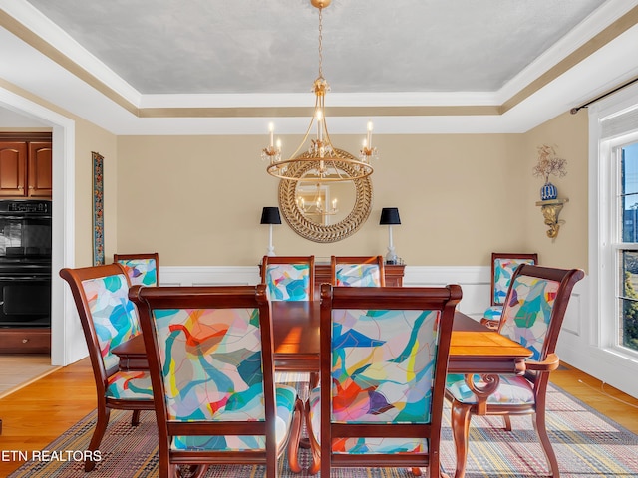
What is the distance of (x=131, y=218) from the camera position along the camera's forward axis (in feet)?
14.7

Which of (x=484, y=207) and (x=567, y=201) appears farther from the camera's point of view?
(x=484, y=207)

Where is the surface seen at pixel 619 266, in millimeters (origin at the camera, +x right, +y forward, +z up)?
(2469, 3180, -225)

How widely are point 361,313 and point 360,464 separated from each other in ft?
1.86

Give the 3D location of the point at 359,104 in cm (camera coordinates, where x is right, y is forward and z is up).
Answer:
(40, 381, 133)

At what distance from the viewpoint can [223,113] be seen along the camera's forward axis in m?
3.84

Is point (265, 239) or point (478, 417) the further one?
point (265, 239)

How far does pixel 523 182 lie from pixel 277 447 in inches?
163

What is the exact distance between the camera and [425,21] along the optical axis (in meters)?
2.58

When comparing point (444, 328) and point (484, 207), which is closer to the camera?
point (444, 328)

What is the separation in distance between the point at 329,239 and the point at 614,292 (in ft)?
8.70

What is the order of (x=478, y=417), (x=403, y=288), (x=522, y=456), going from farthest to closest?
(x=478, y=417) > (x=522, y=456) > (x=403, y=288)

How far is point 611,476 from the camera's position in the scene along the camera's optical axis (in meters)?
1.91

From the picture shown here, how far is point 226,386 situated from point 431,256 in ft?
11.6

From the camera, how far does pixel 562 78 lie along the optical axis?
2.96m

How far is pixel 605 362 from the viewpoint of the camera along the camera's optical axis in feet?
10.4

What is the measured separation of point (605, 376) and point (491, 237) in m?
1.76

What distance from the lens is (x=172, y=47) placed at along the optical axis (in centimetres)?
290

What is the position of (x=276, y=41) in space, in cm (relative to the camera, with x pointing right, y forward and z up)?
(-31, 281, 144)

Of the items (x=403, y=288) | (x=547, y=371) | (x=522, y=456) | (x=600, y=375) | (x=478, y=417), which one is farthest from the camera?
(x=600, y=375)

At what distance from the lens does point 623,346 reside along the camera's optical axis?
315cm

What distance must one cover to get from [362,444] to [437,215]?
3.46 metres

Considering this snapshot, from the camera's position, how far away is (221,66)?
3.21 metres
